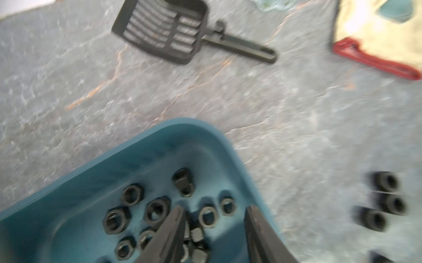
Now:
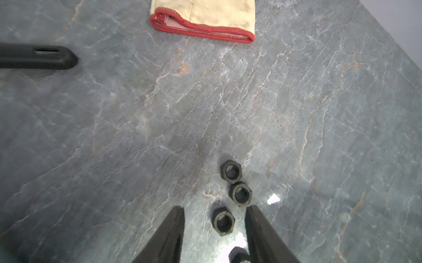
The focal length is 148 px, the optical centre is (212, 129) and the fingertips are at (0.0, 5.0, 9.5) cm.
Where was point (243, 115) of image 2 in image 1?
[400, 139]
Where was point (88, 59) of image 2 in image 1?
[283, 60]
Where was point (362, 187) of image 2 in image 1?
out of view
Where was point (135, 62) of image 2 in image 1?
[314, 71]
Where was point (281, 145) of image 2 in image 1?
out of view
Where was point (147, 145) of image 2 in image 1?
[314, 134]
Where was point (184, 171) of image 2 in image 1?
[341, 165]
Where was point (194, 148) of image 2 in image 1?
[351, 150]
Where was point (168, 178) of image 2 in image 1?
[327, 164]
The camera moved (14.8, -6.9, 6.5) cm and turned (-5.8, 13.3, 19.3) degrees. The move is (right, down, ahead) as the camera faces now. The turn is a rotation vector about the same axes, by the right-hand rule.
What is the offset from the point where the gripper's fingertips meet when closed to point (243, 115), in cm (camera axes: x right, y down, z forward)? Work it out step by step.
In image 1: (400, 139)
Lens distortion: small
Without the rotation = (400, 139) rotated by (5.8, -13.3, -19.3) degrees = (325, 78)
Parallax in x = 325 − 243 = 82 px
Pixels from centre = 325 − 212 = 113 px
Depth = (focal length × move right − pixels from centre × move ahead) / parallax = (148 × 14.8 − 113 × 6.5) / 82 = (2190.4 − 734.5) / 82 = 1455.9 / 82 = 17.8 cm
Right of the camera = (x − centre x) × depth / focal length = (243 − 212) × 17.8 / 148 = 3.7 cm
Down from the camera = (y − centre y) × depth / focal length = (115 − 129) × 17.8 / 148 = -1.7 cm
From the fingertips = (right, down, depth) − fingertips = (3.7, -1.7, 17.8) − (0.0, 5.0, 9.5) = (3.7, -6.7, 8.3) cm
If I closed now, would that point be between the fingertips? no
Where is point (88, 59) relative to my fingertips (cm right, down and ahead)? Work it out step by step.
In image 1: (283, 60)
Lens distortion: small
Without the rotation = (283, 60) rotated by (5.8, -13.3, -19.3) degrees = (220, 32)
Parallax in x = 220 − 88 = 132 px
Pixels from centre = 220 − 212 = 8 px
Depth = (focal length × move right − pixels from centre × move ahead) / parallax = (148 × 14.8 − 8 × 6.5) / 132 = (2190.4 − 52) / 132 = 2138.4 / 132 = 16.2 cm
Right of the camera ≈ -13.6 cm
Down from the camera ≈ -7.2 cm
From the fingertips = (right, down, depth) − fingertips = (-13.6, -7.2, 16.2) − (0.0, 5.0, 9.5) = (-13.6, -12.2, 6.7) cm
If I closed now, would that point be between the fingertips? no
